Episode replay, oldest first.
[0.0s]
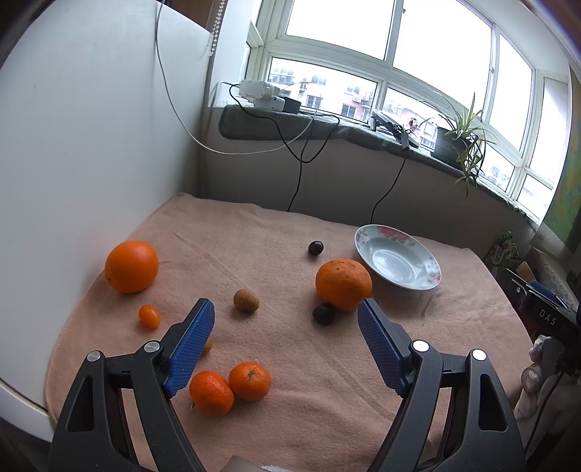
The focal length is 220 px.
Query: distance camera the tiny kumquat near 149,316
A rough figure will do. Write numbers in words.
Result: Nineteen centimetres
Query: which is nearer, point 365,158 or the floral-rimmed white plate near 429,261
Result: The floral-rimmed white plate near 429,261
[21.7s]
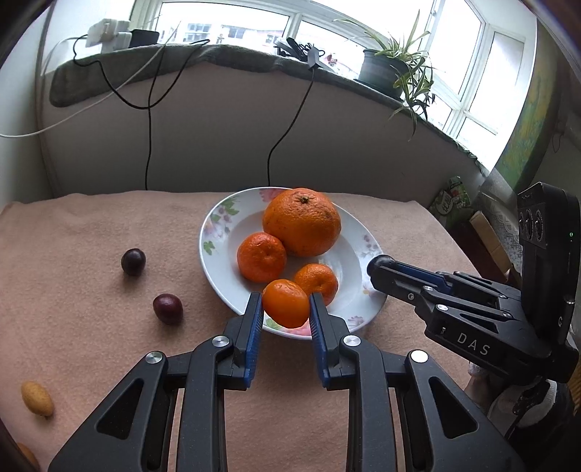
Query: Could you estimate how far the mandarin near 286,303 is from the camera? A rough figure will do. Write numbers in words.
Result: Eleven centimetres
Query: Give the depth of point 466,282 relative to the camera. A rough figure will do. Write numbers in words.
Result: Thirteen centimetres
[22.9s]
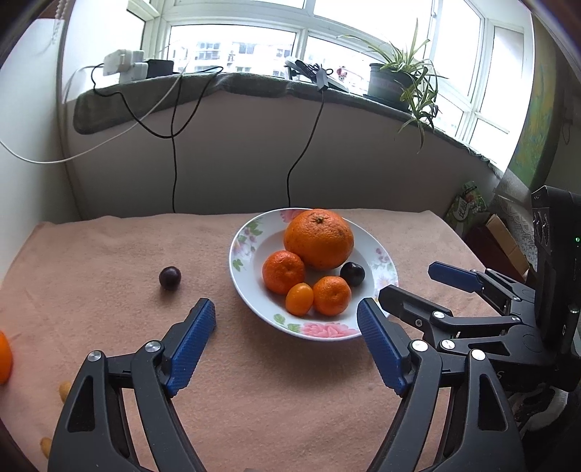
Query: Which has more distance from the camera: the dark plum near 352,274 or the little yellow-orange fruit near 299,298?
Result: The dark plum
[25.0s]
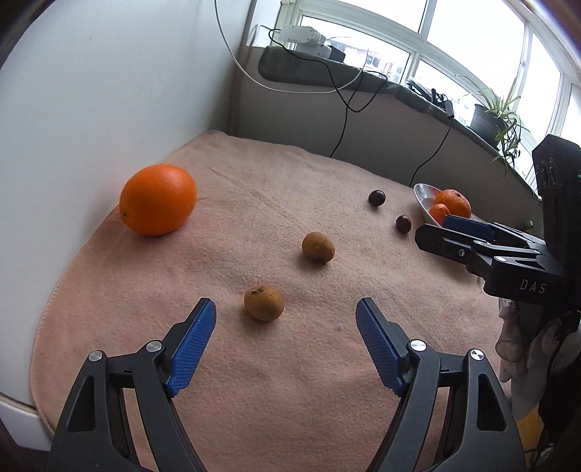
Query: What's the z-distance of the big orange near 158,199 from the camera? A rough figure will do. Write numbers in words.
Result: Fifteen centimetres
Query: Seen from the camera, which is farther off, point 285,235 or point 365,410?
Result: Point 285,235
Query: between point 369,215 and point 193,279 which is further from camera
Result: Point 369,215
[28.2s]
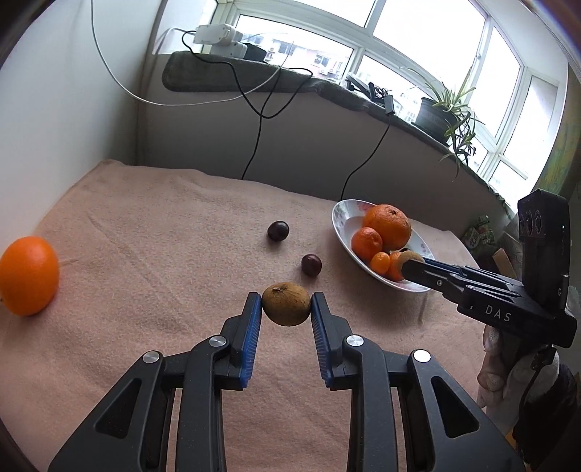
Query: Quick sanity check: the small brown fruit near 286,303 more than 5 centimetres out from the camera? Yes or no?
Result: Yes
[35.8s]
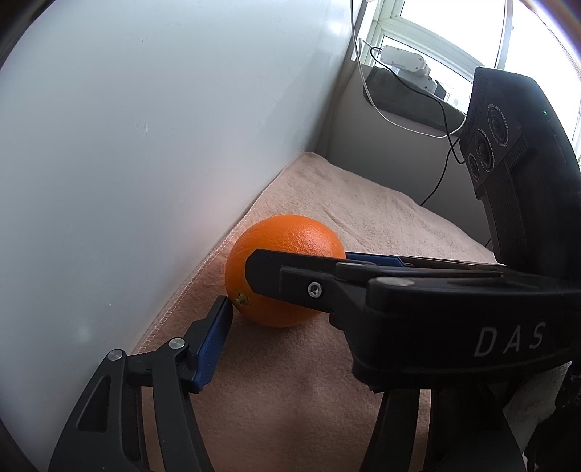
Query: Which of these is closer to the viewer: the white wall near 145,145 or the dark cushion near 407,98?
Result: The white wall
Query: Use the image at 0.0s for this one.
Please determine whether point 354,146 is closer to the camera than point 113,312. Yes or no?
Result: No
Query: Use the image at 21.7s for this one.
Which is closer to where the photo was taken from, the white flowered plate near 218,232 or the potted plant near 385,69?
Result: The white flowered plate
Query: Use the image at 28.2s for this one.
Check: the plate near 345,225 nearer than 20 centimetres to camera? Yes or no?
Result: No
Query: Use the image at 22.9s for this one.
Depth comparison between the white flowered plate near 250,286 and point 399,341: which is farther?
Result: The white flowered plate near 250,286
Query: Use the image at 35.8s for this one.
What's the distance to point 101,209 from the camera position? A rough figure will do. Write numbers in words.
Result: Five centimetres
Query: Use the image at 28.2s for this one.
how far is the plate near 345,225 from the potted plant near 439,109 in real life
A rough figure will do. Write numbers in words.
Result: Fifty-three centimetres
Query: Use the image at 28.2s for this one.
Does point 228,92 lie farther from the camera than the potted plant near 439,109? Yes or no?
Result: No
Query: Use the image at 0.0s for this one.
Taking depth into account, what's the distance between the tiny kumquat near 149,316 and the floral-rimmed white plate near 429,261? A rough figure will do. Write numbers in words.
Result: Forty-five centimetres
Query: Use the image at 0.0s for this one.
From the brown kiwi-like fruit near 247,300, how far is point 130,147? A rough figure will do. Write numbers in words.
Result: Twenty-seven centimetres
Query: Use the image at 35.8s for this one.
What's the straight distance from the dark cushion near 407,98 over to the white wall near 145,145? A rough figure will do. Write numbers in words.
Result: Forty-six centimetres
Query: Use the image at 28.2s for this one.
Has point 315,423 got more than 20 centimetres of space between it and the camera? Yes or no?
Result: No
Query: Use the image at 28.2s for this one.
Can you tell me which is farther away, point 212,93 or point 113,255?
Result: Point 212,93
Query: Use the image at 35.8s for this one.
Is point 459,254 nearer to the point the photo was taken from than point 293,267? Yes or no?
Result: No
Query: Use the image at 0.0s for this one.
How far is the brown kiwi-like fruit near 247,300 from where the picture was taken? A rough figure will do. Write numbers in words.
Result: Twenty-four centimetres
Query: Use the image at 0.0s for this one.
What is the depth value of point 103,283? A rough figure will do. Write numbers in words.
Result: Twenty-two centimetres
